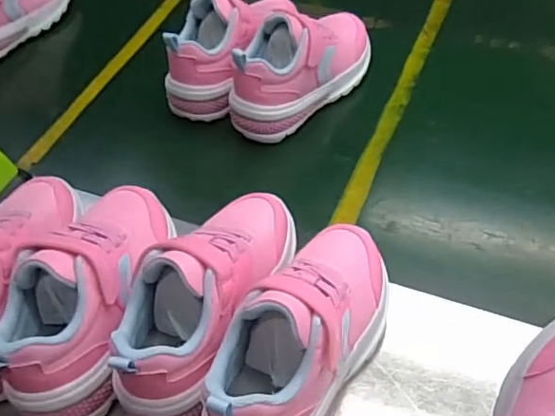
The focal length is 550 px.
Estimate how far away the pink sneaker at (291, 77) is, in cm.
58.2
